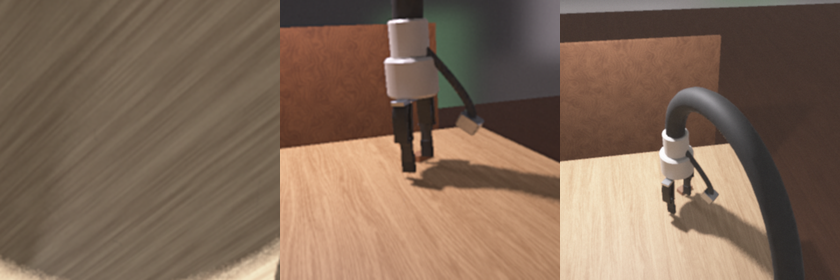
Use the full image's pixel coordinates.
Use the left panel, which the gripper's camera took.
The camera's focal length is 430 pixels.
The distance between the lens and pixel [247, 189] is 9.2cm.
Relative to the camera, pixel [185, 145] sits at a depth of 8.8cm.
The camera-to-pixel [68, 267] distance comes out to 10.1cm.
